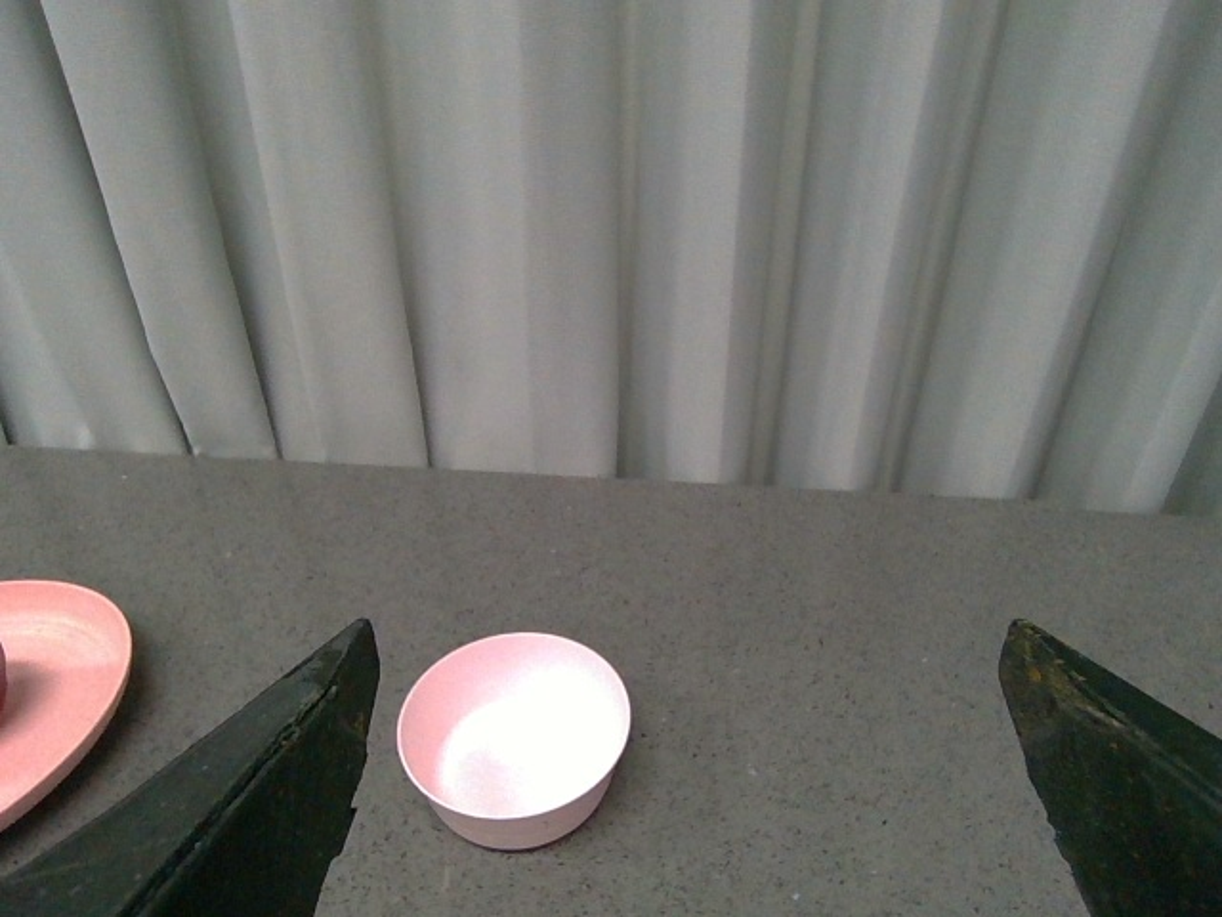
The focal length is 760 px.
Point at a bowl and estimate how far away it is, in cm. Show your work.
Pixel: (510, 738)
Endpoints: (436, 815), (597, 654)
Size in pixels = sqrt((597 - 436)^2 + (815 - 654)^2) = 228 px
Real size: about 12.6 cm
Depth = focal length * real size / size in pixels = 760 * 12.6 / 228 = 42.0 cm
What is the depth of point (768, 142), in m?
0.559
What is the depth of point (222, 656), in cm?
50.6
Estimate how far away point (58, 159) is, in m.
0.572
